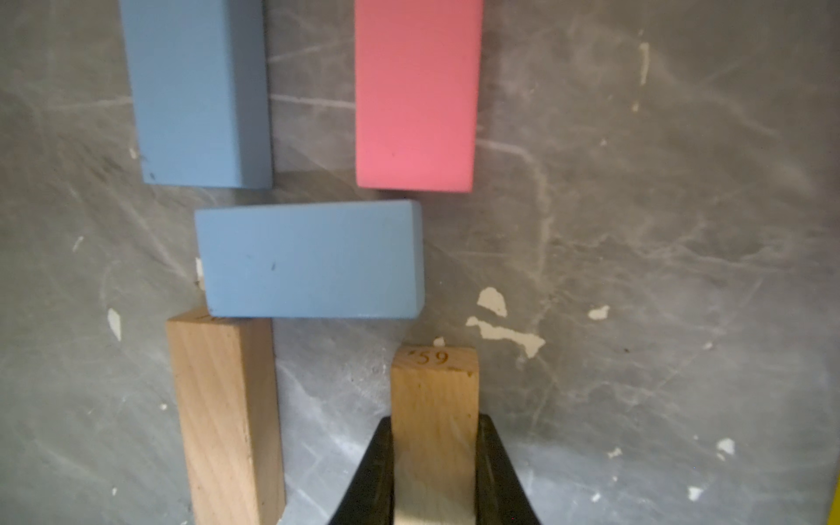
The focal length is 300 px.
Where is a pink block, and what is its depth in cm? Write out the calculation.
Position in the image: (418, 39)
Edges: (355, 96), (477, 96)
Span in the image = 477 − 355 = 122 px
Real span ≈ 2.8 cm
Depth = focal length × real span ÷ span in the image = 300 × 2.8 ÷ 122 = 6.9 cm
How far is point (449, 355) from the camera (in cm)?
8.5
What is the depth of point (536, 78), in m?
0.075
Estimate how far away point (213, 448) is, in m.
0.093
